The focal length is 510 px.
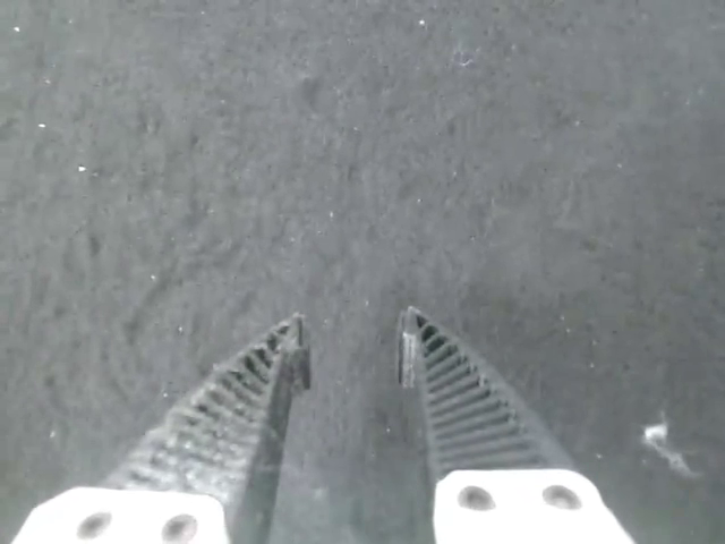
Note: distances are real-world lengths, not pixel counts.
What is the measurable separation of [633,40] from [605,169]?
0.044 meters

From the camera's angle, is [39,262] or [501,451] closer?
[501,451]

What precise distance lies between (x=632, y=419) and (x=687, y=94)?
0.322 ft

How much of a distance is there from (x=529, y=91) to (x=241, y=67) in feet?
0.310

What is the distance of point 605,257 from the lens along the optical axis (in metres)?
0.149

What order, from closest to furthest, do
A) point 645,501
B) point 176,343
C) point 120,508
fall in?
point 120,508 → point 645,501 → point 176,343

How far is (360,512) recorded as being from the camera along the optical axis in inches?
5.60

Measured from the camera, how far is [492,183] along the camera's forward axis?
157mm

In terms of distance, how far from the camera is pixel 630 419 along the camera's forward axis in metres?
0.140

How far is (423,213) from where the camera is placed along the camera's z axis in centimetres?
15.7

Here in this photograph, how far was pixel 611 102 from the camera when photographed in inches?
6.22

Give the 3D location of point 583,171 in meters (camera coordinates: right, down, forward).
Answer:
(0.068, -0.028, 0.155)

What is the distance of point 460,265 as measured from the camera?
0.153 m

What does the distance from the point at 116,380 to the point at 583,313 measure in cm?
14.0

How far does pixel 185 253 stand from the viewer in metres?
0.163

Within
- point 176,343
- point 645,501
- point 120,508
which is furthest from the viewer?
point 176,343

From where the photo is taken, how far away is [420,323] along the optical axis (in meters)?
0.128

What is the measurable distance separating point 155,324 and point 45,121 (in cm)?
8.4

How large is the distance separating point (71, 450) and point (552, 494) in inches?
5.48

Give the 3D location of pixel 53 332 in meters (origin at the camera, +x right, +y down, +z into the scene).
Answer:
(-0.095, 0.021, 0.163)

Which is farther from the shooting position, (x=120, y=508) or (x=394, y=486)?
(x=394, y=486)

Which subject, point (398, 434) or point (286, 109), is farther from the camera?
point (286, 109)

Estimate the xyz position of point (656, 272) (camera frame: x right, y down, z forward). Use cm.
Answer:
(8.5, 0.2, 14.7)
